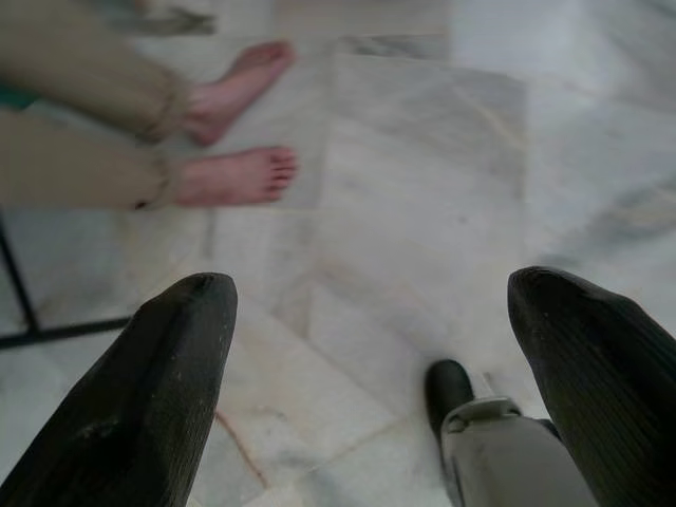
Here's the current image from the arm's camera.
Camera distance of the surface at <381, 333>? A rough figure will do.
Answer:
About 67 centimeters
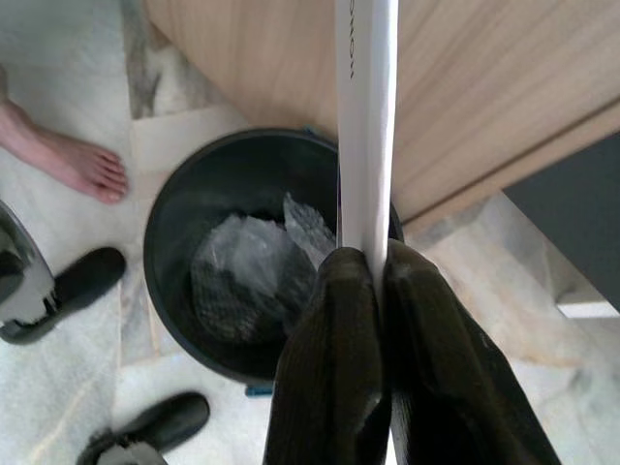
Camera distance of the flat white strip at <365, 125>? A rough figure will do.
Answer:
About 8 centimeters
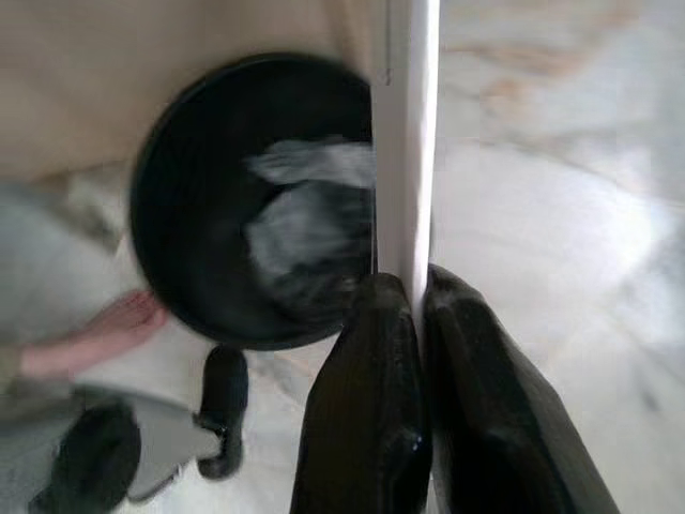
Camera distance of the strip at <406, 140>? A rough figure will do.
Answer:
About 8 centimeters
